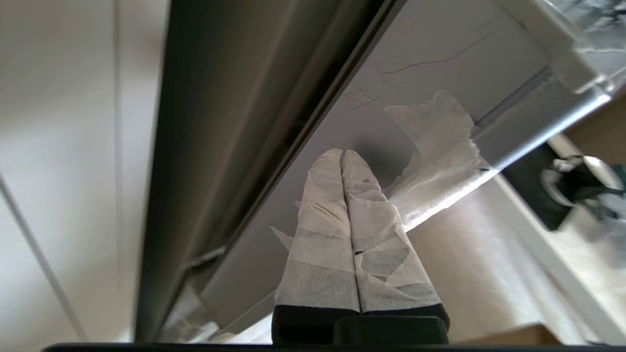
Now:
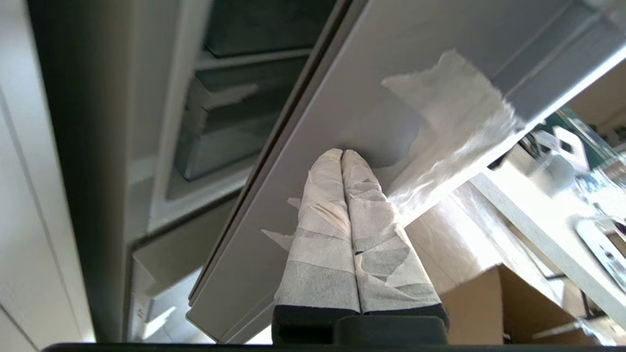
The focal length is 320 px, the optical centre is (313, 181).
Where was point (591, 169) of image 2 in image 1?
out of view
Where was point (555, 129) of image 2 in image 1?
out of view
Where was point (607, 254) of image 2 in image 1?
out of view
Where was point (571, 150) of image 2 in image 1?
out of view
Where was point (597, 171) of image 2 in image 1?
out of view
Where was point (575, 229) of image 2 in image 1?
out of view
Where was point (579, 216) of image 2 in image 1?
out of view
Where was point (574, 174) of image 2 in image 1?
out of view
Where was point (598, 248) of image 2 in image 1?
out of view
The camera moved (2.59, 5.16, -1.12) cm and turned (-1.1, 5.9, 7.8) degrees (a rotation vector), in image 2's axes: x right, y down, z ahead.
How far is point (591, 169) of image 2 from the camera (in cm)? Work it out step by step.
In image 1: out of view, so can't triangulate
Depth ≈ 82.1 cm
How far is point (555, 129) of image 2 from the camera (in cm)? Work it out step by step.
In image 1: out of view, so can't triangulate
Depth ≈ 80.2 cm
